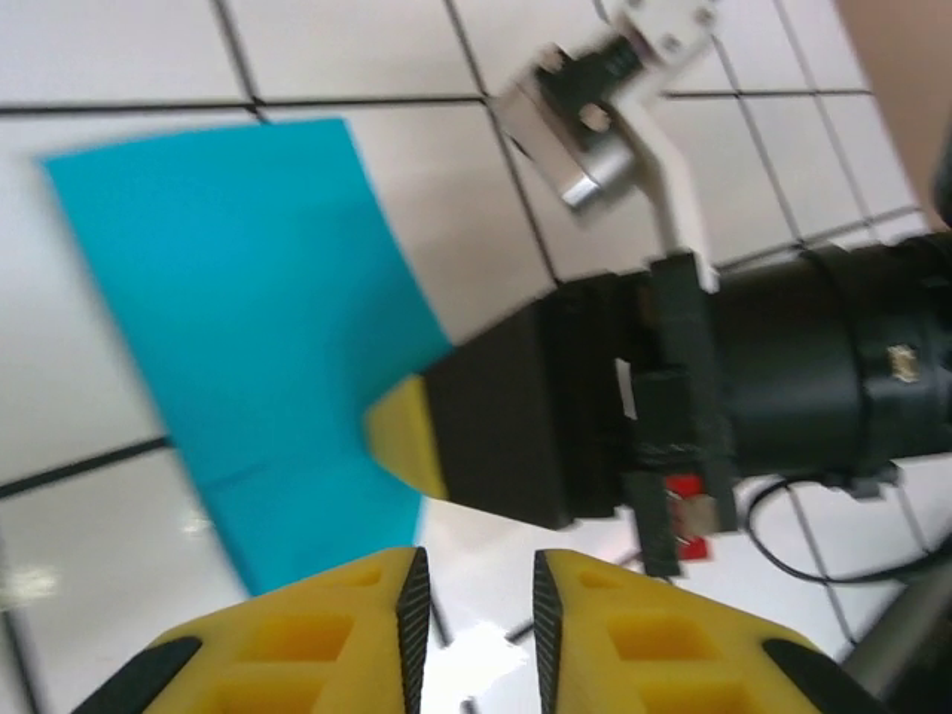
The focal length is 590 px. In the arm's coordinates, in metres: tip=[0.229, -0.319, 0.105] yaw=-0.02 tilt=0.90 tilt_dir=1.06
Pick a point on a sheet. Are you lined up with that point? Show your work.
Sheet: pixel (240, 298)
Where the gripper would land if lowered straight down: (315, 560)
Error right in the image ≈ -0.030 m
Error up in the image ≈ 0.076 m
Image right, in the arm's axes = (cos(yaw), sin(yaw)) = (cos(-0.02), sin(-0.02)) = (1.000, -0.020)
Image up, in the arm's axes = (-sin(yaw), cos(yaw)) = (0.020, 1.000)
Move = error right * image right + error up * image up = -0.030 * (1.000, -0.020) + 0.076 * (0.020, 1.000) = (-0.028, 0.077) m
New position = tip + move = (0.229, -0.319) + (-0.028, 0.077) = (0.201, -0.242) m
Distance to move = sqrt((-0.028)^2 + 0.077^2) = 0.082 m
Lined up (within 0.02 m)? 0.082 >= 0.02, so no
